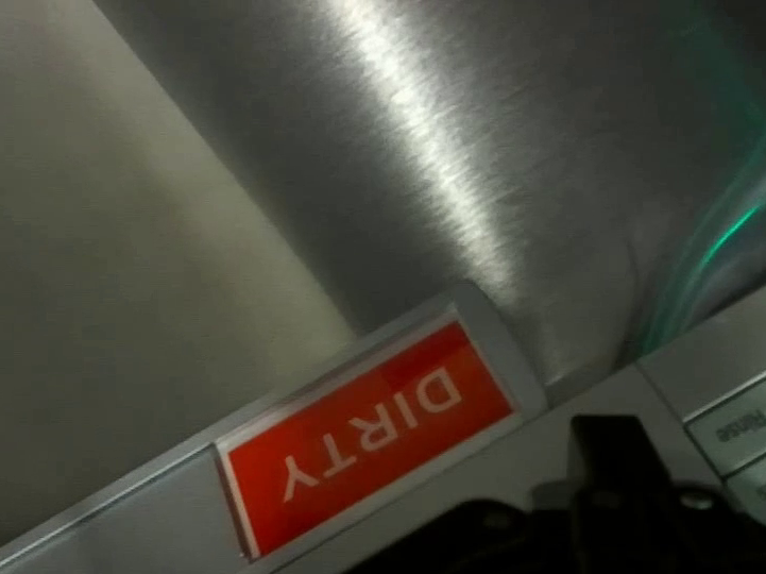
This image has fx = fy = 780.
measured depth of the red DIRTY label @ (x=401, y=412) (mm) = 208
longest extent of the red DIRTY label @ (x=401, y=412) (mm) = 76
